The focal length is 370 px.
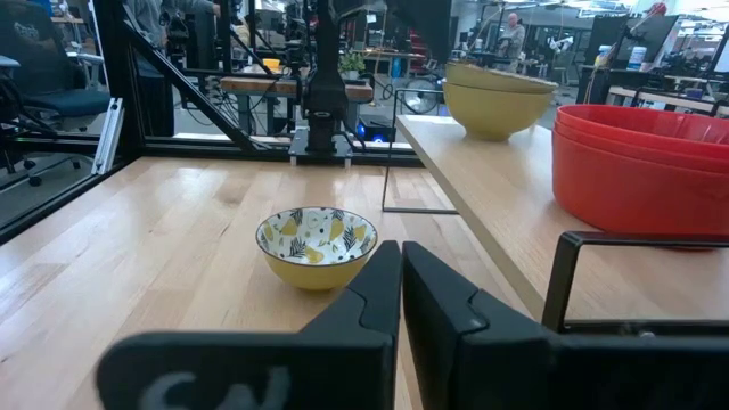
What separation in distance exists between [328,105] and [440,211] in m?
0.29

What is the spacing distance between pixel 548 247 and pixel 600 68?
3.17 metres

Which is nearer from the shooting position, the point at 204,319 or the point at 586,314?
the point at 586,314

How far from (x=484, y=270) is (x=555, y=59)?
3.50 m

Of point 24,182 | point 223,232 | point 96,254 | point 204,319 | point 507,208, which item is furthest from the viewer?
point 24,182

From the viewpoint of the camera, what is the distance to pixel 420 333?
8.5 cm

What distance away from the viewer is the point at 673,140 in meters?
0.18

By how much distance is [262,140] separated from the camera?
2.528 ft

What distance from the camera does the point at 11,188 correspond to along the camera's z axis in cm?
51.1

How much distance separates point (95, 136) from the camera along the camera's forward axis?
654mm

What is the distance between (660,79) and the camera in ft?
7.88

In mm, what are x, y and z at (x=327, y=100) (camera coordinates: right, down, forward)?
(-69, -197, 686)

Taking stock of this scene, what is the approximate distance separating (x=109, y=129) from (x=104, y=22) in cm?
17.6

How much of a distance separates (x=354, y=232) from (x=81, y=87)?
7.945ft

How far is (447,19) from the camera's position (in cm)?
36.7

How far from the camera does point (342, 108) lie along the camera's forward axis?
699mm

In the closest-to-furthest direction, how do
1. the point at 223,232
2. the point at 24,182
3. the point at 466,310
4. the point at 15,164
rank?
the point at 466,310 < the point at 223,232 < the point at 24,182 < the point at 15,164

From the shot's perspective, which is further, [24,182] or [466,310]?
[24,182]

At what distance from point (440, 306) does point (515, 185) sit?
0.24 metres

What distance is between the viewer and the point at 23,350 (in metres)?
0.28

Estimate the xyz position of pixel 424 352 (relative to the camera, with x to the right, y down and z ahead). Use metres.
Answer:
(0.013, 0.033, 0.083)

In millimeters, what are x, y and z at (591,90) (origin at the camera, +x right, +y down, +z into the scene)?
(1687, -862, 2716)

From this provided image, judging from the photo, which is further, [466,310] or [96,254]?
[96,254]
